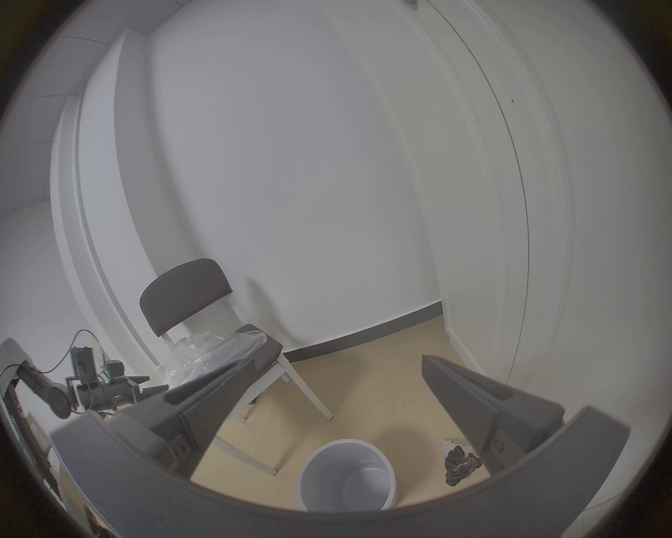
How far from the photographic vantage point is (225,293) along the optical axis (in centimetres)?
71.3

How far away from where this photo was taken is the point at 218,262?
0.849 m

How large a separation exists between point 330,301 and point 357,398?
0.469 m

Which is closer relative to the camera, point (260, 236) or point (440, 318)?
point (260, 236)

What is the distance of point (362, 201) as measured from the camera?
0.741 meters

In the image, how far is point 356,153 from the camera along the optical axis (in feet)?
2.200

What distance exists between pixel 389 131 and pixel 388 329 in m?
0.957

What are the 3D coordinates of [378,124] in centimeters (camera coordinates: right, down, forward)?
(17.9, -60.5, 62.1)

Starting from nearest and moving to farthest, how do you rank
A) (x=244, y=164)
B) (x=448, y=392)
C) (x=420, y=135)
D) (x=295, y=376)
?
1. (x=448, y=392)
2. (x=420, y=135)
3. (x=295, y=376)
4. (x=244, y=164)

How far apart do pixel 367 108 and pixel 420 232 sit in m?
0.591

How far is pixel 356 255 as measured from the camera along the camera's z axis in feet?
2.689

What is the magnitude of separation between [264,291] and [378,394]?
72.4cm

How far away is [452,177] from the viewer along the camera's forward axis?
1.007 feet

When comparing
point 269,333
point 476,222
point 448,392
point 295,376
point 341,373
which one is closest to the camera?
point 448,392

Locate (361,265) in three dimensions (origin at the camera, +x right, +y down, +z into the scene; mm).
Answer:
(119, -20, 835)

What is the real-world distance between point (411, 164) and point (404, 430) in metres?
0.868

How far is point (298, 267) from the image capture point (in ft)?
2.776

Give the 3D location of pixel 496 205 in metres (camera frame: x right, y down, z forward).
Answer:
(0.259, -0.103, 0.221)

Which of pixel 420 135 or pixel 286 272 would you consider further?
pixel 286 272

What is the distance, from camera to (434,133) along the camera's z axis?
0.288m

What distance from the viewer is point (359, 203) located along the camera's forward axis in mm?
743

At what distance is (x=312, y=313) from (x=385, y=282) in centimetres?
40.4

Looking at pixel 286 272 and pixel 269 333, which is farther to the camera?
pixel 269 333
